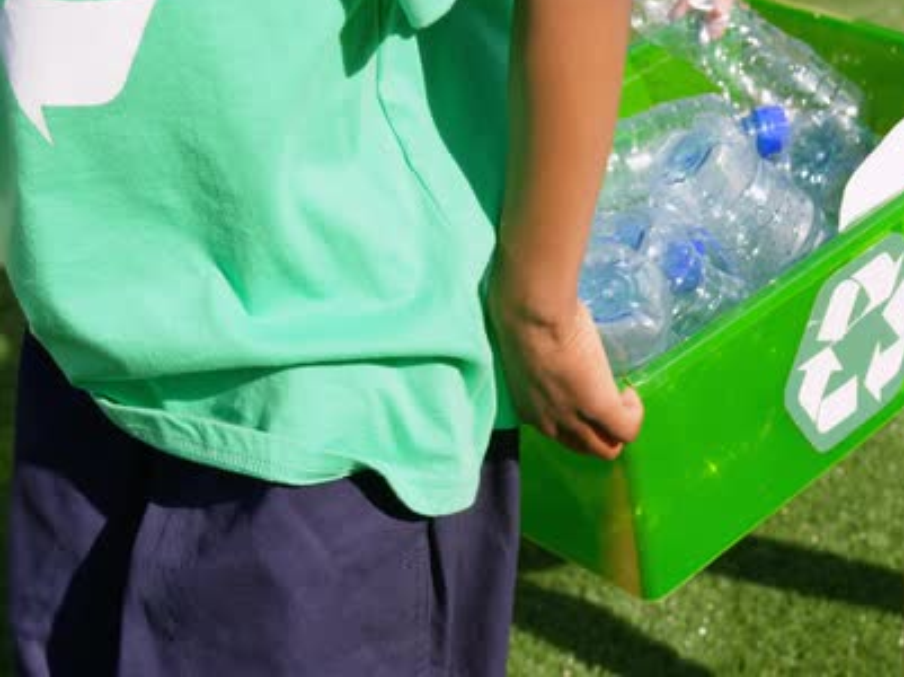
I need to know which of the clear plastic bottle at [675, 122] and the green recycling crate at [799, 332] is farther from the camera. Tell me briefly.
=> It's the clear plastic bottle.
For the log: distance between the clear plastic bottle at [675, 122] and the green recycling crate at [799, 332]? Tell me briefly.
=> Close to 0.39 m.
